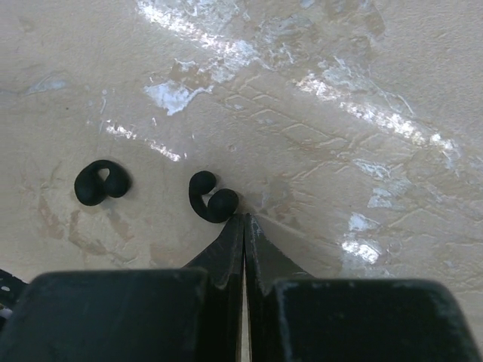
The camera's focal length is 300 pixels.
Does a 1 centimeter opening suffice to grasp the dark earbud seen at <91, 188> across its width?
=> No.
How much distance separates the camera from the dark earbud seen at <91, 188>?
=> 6.0 inches.
